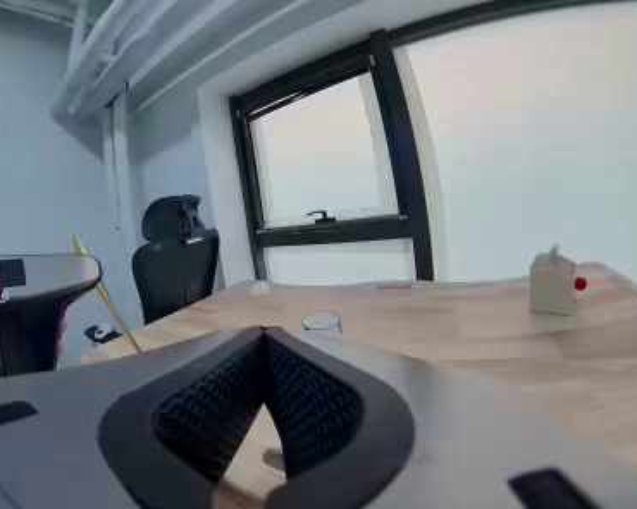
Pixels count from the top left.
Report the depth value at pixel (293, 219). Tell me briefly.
Estimated at 139.1 centimeters.
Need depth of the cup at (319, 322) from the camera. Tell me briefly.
Depth: 51.1 centimeters.
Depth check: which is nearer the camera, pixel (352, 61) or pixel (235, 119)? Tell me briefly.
Pixel (352, 61), I think.
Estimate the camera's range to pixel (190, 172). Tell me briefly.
Depth: 119.6 centimeters.
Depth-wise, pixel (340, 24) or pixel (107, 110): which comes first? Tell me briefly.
pixel (340, 24)
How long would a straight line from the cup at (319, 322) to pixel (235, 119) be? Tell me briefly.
It comes to 125.9 centimeters.
